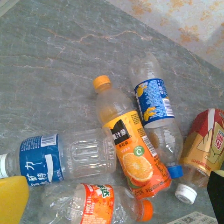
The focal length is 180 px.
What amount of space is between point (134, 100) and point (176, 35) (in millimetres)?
237

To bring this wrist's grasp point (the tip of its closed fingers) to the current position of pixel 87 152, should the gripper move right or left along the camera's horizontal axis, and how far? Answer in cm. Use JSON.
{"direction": "left", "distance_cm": 3.3}

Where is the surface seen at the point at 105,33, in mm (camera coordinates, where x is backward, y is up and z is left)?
(-419, 181, 14)

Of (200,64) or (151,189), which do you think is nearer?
(151,189)

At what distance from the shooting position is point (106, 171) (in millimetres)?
248

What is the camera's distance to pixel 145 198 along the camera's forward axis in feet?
0.887

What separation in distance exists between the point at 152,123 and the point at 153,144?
0.113 ft

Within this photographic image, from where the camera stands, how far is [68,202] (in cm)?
21.8

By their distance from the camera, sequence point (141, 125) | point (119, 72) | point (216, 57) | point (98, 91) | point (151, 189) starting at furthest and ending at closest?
point (216, 57)
point (119, 72)
point (98, 91)
point (141, 125)
point (151, 189)

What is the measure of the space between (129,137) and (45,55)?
222mm

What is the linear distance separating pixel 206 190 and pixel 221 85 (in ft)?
0.927

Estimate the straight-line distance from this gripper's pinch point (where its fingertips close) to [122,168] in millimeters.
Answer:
224

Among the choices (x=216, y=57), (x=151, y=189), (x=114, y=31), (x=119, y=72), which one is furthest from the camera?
(x=216, y=57)

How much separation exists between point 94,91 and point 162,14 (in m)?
0.268

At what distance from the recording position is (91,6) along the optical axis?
43.7cm

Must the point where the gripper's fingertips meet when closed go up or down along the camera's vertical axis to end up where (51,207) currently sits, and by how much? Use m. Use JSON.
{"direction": "down", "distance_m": 0.075}

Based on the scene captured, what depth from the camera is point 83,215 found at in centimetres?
21.9

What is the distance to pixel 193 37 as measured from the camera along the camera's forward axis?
1.509 feet

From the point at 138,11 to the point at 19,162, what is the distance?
1.410ft

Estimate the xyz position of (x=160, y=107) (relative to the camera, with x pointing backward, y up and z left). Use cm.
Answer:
(-31.2, 0.8, -8.3)

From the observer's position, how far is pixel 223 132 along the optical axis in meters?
0.327

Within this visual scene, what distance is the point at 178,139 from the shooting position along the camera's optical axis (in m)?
0.306

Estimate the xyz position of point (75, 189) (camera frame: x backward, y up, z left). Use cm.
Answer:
(-23.0, -9.8, 4.6)

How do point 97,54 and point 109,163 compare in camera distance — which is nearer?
point 109,163

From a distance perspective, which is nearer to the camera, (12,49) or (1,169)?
(1,169)

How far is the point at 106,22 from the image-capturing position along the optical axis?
43.3cm

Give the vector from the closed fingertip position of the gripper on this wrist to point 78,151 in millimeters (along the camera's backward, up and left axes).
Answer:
(-139, -15, 45)
